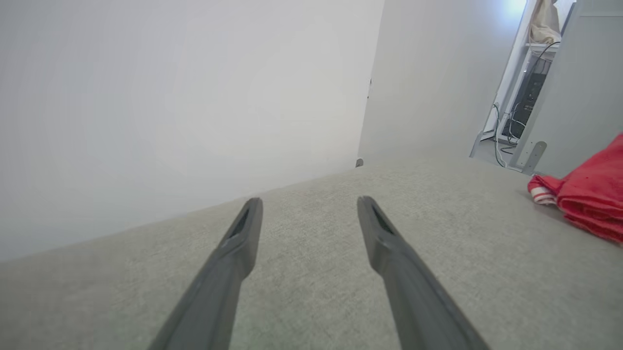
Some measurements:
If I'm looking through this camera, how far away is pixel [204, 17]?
Approx. 325 mm
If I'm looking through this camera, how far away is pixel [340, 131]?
Approx. 585 mm
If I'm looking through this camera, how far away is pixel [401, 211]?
Approx. 257 mm
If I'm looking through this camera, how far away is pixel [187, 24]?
Approx. 316 mm
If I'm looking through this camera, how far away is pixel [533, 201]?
Approx. 299 mm
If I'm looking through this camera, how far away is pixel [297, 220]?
Approx. 232 mm
